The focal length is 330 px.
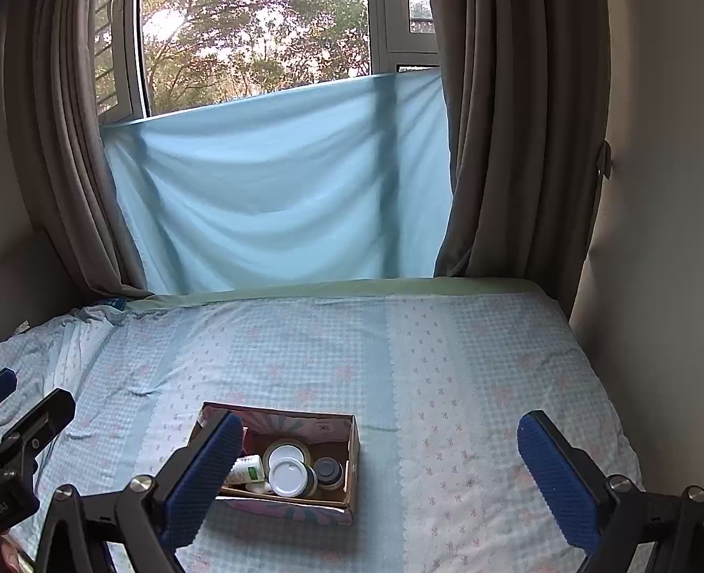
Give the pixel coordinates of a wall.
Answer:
[696, 276]

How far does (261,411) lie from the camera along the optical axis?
0.560 m

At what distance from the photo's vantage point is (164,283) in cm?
132.3

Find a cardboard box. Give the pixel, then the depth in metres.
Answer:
[353, 462], 0.464 metres

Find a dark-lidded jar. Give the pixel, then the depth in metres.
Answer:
(328,471), 0.493 metres

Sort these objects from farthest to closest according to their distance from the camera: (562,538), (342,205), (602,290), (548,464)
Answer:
(342,205) > (602,290) > (562,538) > (548,464)

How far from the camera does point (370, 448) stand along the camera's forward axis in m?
0.573

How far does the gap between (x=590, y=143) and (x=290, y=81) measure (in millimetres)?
916

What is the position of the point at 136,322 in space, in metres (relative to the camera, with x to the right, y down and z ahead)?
(-0.767, 0.104, 0.965)

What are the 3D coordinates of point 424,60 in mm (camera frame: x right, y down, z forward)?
(201, -703, 807)

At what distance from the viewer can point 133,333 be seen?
0.924 meters

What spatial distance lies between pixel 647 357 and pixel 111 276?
5.785 feet

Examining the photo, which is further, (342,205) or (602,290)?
(342,205)

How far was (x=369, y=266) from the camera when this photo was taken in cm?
123.1

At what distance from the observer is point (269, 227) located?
115.3cm

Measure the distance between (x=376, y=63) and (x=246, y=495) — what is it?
1.128m

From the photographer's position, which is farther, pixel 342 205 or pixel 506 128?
pixel 342 205

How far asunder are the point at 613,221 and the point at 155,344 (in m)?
1.422

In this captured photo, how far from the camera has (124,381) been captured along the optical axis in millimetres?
757

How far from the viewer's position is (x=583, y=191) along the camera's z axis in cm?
73.7
